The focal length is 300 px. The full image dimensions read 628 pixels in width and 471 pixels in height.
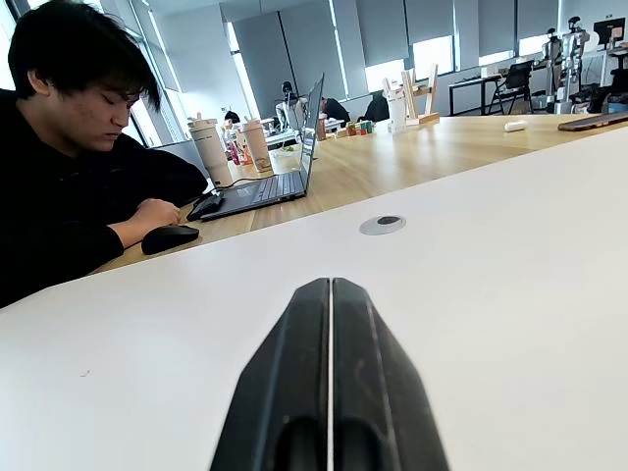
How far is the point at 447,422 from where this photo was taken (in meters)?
0.140

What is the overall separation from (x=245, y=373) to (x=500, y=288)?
20.6 centimetres

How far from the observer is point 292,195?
0.597m

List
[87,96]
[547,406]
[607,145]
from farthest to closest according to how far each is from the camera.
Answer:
[87,96], [607,145], [547,406]

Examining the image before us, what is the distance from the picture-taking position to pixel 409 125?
1.129 m

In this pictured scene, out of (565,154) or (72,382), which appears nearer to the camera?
(72,382)

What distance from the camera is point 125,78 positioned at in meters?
0.573

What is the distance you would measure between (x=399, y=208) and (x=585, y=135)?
0.397 meters

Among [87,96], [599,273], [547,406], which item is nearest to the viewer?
[547,406]

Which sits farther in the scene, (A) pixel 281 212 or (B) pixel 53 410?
(A) pixel 281 212

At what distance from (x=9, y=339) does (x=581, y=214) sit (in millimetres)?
587

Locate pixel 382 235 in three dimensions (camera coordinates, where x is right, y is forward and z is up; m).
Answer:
(0.067, 0.325, 0.023)

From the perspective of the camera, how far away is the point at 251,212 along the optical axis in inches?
23.42

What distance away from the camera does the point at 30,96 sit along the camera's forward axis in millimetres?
560

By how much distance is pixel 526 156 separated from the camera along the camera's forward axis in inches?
17.16

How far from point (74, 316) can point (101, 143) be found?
0.478 metres

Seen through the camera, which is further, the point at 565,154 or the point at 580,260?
the point at 565,154

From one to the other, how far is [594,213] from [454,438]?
0.260 m

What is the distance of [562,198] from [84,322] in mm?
508

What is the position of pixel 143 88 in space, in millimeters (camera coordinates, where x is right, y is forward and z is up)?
(-362, 607, 342)

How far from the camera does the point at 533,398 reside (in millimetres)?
140

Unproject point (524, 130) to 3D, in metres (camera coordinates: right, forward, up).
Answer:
(0.428, 0.626, 0.264)

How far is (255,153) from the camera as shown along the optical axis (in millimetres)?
950
